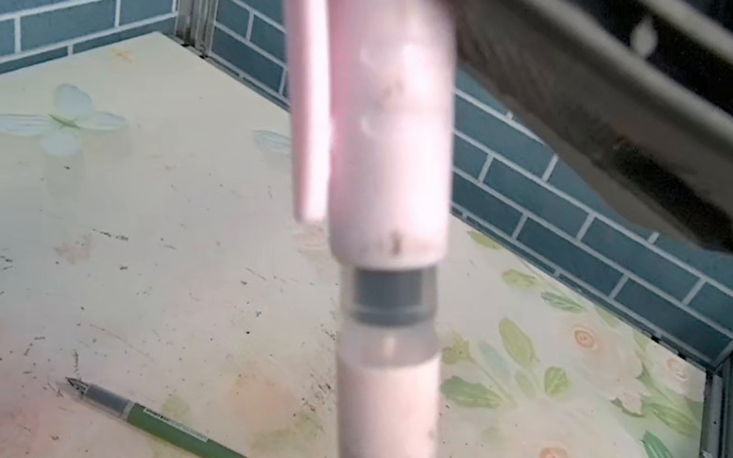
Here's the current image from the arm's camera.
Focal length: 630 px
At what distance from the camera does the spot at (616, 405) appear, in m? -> roughly 0.541 m
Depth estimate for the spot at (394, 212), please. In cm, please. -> roughly 6.3 cm
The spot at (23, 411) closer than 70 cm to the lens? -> yes
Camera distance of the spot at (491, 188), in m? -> roughly 0.721 m
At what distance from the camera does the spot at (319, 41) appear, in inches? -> roughly 2.5 in
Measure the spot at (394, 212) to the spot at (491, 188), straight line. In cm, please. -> roughly 67.4 cm
